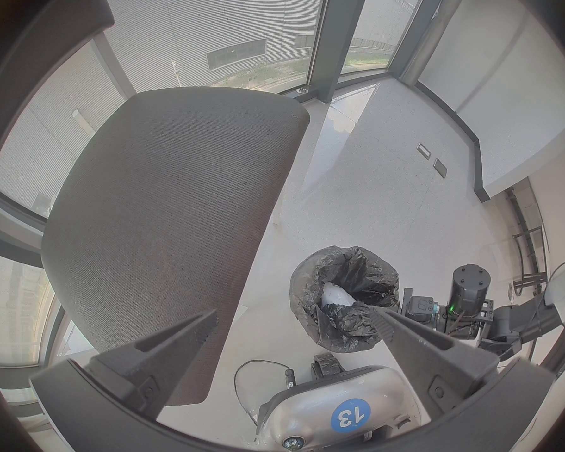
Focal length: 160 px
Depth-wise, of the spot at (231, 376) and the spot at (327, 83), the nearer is the spot at (231, 376).
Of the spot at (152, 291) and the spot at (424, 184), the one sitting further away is the spot at (424, 184).
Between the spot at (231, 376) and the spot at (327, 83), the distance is 1451mm.
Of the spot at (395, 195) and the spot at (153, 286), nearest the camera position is the spot at (153, 286).
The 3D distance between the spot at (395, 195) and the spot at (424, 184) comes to 288mm.
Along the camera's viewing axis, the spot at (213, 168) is 135mm out.
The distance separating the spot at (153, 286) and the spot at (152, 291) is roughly 4mm.
